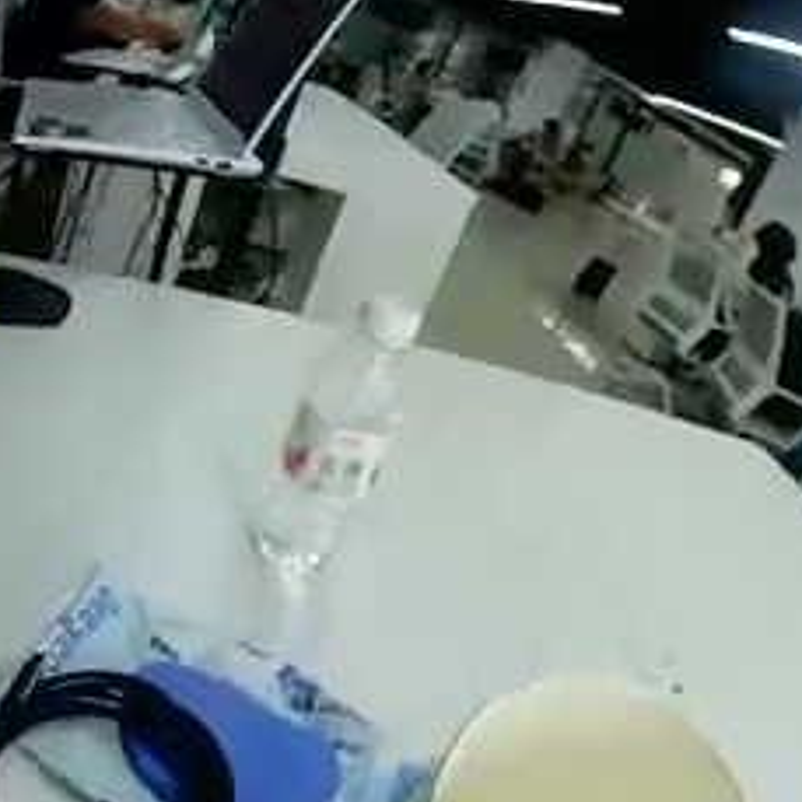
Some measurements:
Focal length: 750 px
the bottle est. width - 5.3 centimetres.
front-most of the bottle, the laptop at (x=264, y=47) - The bottle.
